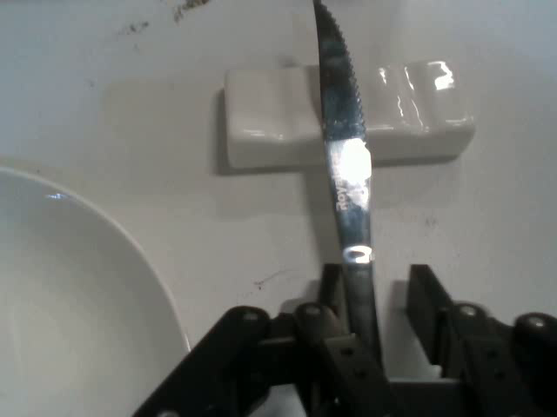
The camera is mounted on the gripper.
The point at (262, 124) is 2.0 centimetres above the table.
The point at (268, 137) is 1.9 centimetres above the table.
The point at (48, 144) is 0.0 centimetres above the table.
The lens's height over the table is 20.8 centimetres.
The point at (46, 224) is 1.9 centimetres above the table.
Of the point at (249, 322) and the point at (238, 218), the point at (238, 218) is lower.
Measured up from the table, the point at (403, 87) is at 1.9 centimetres.
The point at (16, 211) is 2.0 centimetres above the table.
